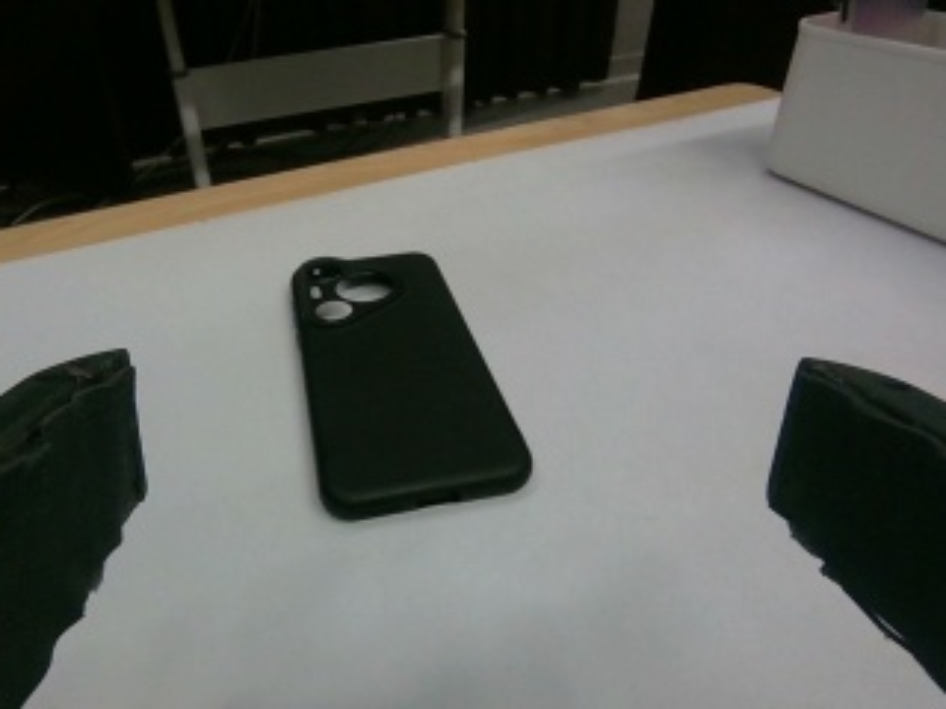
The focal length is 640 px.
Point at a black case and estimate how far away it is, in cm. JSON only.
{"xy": [400, 376], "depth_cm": 26.7}
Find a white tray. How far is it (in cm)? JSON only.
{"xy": [906, 134], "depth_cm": 35.7}
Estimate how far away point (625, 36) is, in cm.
261.9
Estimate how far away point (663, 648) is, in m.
0.186
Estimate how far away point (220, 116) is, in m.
1.670
